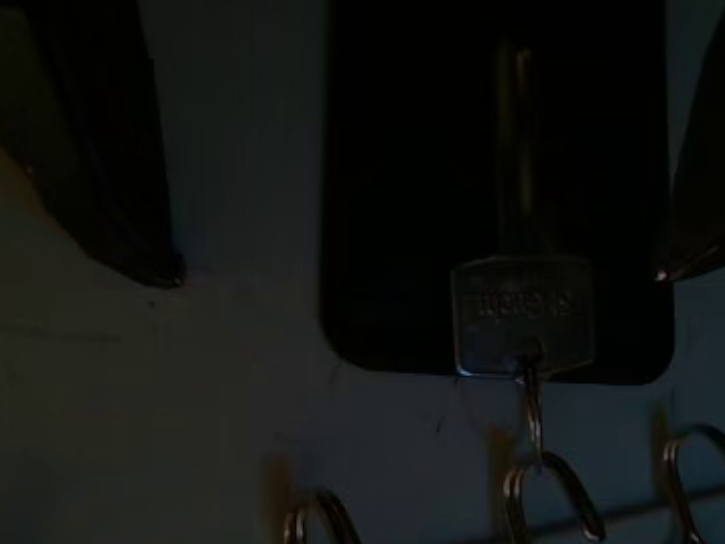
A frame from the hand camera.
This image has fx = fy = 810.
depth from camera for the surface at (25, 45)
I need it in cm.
6.8
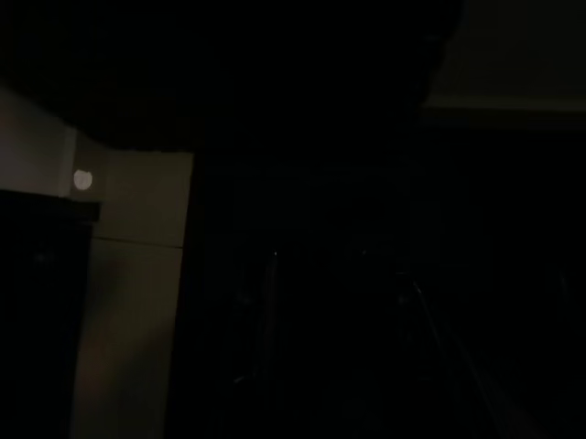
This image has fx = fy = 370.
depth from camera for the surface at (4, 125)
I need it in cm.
49.7
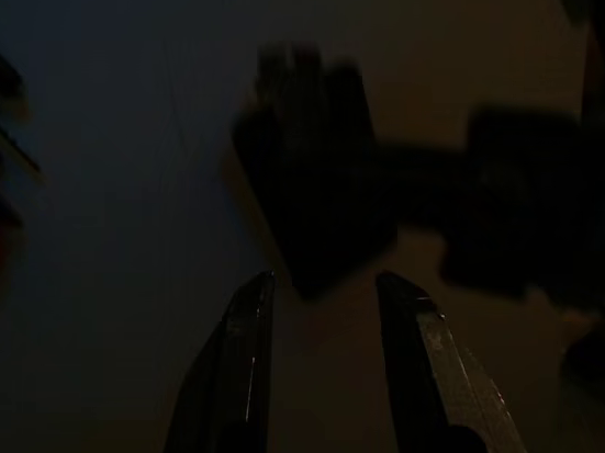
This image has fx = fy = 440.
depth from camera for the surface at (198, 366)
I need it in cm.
7.8
